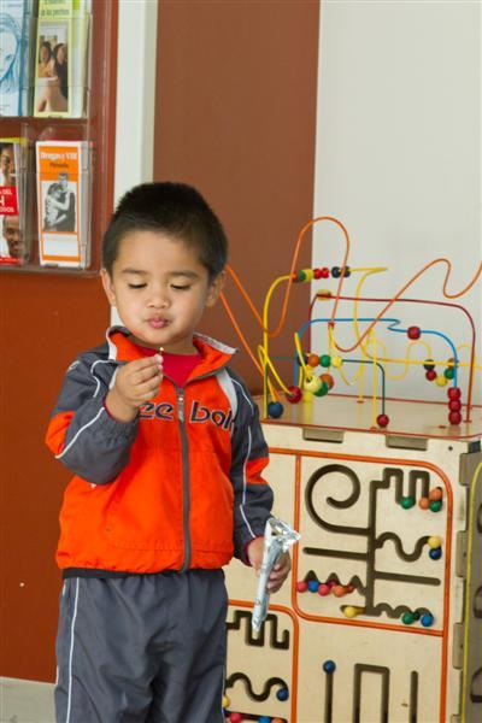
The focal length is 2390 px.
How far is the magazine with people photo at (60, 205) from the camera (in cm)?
444.2
